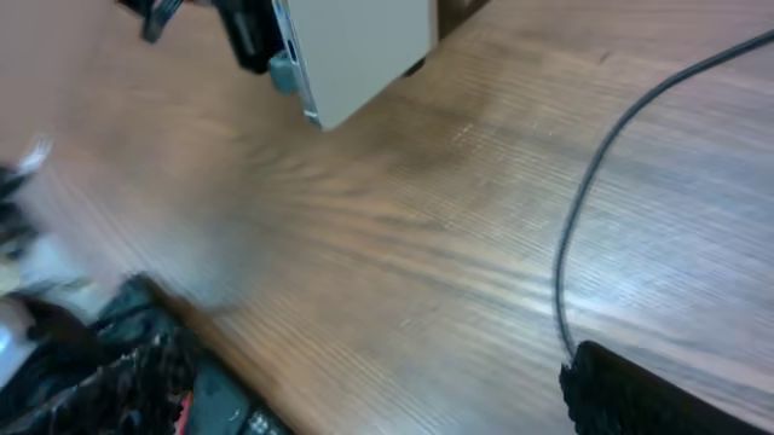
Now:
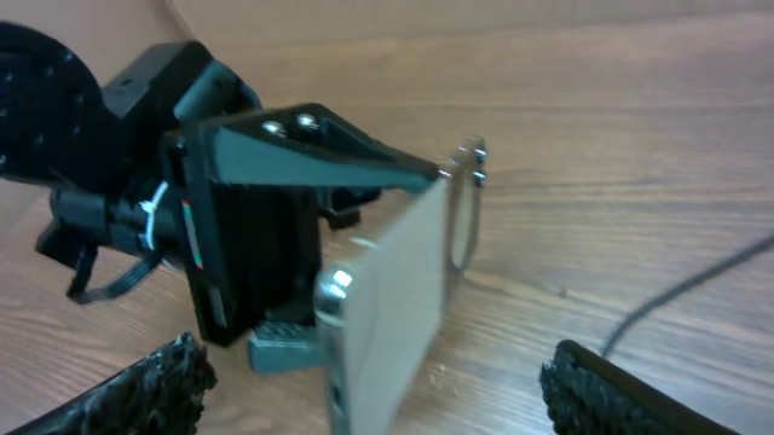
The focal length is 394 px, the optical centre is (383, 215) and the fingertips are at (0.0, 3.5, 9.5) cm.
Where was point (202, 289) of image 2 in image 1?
[229, 17]
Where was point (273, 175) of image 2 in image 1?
out of view
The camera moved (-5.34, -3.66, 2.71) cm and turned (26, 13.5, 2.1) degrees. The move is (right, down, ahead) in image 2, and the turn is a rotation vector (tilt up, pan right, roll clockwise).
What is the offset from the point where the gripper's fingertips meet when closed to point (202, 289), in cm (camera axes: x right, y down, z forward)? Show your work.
In image 1: (229, 17)
Lens distortion: small
With the camera's turn undone = (229, 17) rotated by (-26, -13.5, -2.1) degrees = (130, 207)
Disparity in y = 207 - 289 = -82 px
Pixels from centre = 207 - 215 = -8 px
Depth = (focal length * move down - pixels from centre * move ahead) / disparity = (394 * (-3.66) - (-8) * 2.71) / (-82) = (-1442.04 - (-21.68)) / (-82) = -1420.36 / (-82) = 17.3 cm
Right of the camera = (x - centre x) * depth / focal length = (202 - 383) * 17.3 / 394 = -7.9 cm
Down from the camera = (y - centre y) * depth / focal length = (289 - 215) * 17.3 / 394 = 3.2 cm
From the fingertips = (right, down, depth) - fingertips = (-7.9, 3.2, 17.3) - (0.0, 3.5, 9.5) = (-7.9, -0.3, 7.8) cm
If I closed now, would that point be between the fingertips? no
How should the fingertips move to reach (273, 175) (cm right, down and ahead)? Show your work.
In image 1: out of view, so can't triangulate
Depth: about 13.5 cm
Right of the camera = (x - centre x) * depth / focal length = (273 - 383) * 13.5 / 394 = -3.8 cm
Down from the camera = (y - centre y) * depth / focal length = (175 - 215) * 13.5 / 394 = -1.4 cm
From the fingertips = (right, down, depth) - fingertips = (-3.8, -1.4, 13.5) - (0.0, 3.5, 9.5) = (-3.8, -4.9, 4.0) cm
If I closed now, would that point be between the fingertips? no
